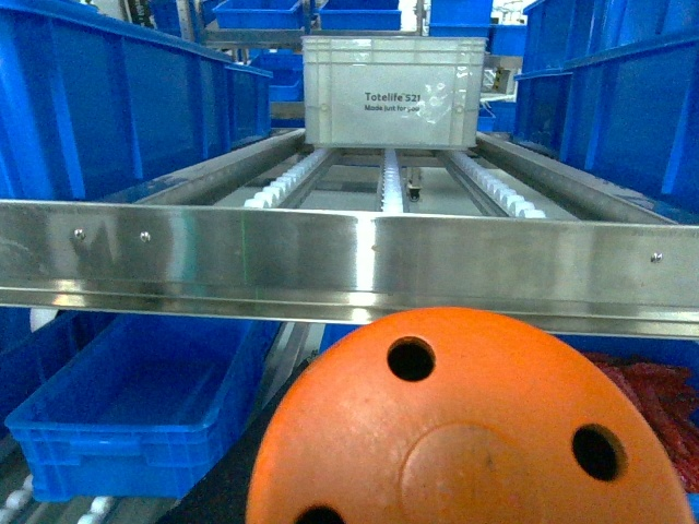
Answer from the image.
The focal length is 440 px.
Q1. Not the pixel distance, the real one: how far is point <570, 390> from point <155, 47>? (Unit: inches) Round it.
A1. Best guess: 23 inches.

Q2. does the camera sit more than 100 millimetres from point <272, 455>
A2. No.

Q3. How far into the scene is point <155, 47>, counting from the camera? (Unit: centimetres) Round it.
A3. 51 centimetres or so.

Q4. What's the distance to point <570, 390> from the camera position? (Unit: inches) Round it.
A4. Depth: 3 inches.

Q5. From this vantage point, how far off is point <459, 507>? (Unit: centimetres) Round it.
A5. I'd estimate 6 centimetres.

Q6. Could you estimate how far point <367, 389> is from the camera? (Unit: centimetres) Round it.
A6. Roughly 7 centimetres.

